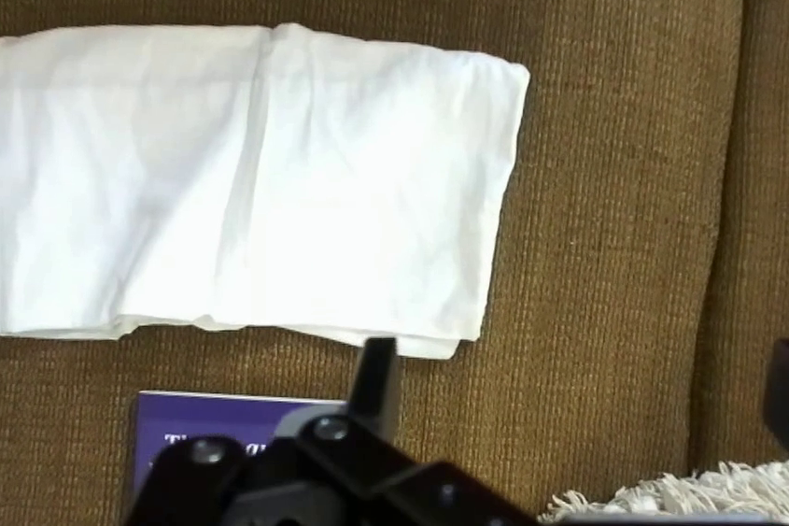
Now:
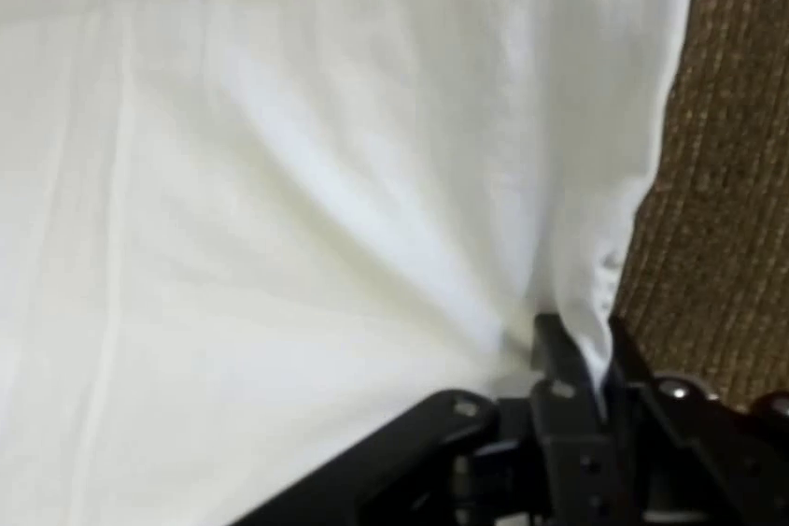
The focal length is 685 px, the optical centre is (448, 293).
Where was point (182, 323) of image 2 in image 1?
[327, 229]
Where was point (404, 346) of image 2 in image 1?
[426, 235]
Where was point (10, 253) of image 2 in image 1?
[235, 200]
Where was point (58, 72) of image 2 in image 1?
[248, 113]
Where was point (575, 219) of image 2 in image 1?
[492, 185]
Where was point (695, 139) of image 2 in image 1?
[532, 150]
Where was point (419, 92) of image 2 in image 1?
[428, 133]
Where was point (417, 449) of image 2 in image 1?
on the gripper
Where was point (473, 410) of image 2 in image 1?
on the gripper
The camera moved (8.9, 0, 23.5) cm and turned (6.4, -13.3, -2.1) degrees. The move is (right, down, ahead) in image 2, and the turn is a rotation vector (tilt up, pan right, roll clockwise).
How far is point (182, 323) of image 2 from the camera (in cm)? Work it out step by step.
Same point in image 1: (327, 229)
Lens distortion: small
With the camera's turn undone = (327, 229) rotated by (-6.4, 13.3, 2.1) degrees = (489, 305)
Shift in x = 489 − 182 = 307 px
Pixels from centre = 489 − 448 = 41 px
Depth = (focal length × move right − pixels from centre × move ahead) / shift = (685 × 8.9 − 41 × 23.5) / 307 = (6096.5 − 963.5) / 307 = 5133 / 307 = 16.7 cm
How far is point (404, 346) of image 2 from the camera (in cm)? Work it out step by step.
Same point in image 1: (426, 235)
Lens distortion: small
With the camera's turn undone = (426, 235) rotated by (-6.4, 13.3, 2.1) degrees = (588, 314)
Shift in x = 588 − 404 = 184 px
Pixels from centre = 588 − 448 = 140 px
Depth = (focal length × move right − pixels from centre × move ahead) / shift = (685 × 8.9 − 140 × 23.5) / 184 = (6096.5 − 3290) / 184 = 2806.5 / 184 = 15.3 cm
